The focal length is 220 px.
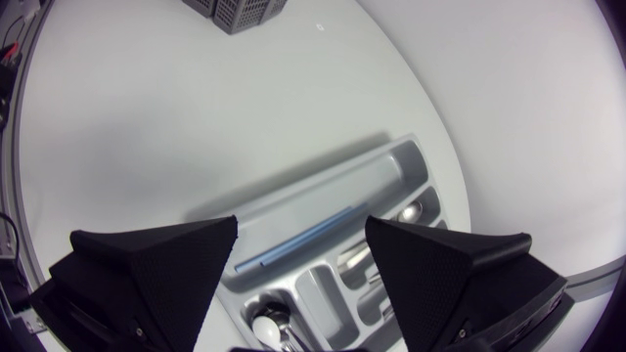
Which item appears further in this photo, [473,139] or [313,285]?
[473,139]

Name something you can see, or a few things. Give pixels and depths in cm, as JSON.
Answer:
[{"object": "long blue rod", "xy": [297, 240], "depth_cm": 25.8}, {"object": "organizer", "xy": [333, 199], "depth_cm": 30.1}, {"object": "spoon", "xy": [269, 328], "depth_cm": 18.9}]

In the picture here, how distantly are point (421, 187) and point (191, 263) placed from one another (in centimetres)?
33.2

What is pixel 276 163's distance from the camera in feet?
0.923

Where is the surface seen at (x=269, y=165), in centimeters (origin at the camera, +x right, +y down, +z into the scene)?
(-4.3, 0.1, 27.7)

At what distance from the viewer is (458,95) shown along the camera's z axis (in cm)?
48.3

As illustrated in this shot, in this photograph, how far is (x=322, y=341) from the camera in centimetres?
19.4

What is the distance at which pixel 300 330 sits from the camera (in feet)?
0.715

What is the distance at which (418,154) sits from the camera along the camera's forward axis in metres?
0.338

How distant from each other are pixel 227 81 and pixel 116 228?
9.39 inches

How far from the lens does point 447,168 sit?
0.478m

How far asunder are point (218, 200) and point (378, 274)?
0.814 ft

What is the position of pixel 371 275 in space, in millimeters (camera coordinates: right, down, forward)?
(91, 149, 265)

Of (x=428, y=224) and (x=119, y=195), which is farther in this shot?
(x=428, y=224)

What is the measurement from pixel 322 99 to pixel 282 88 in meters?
0.069

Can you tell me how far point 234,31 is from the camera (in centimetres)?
30.6

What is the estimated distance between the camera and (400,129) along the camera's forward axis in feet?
1.387
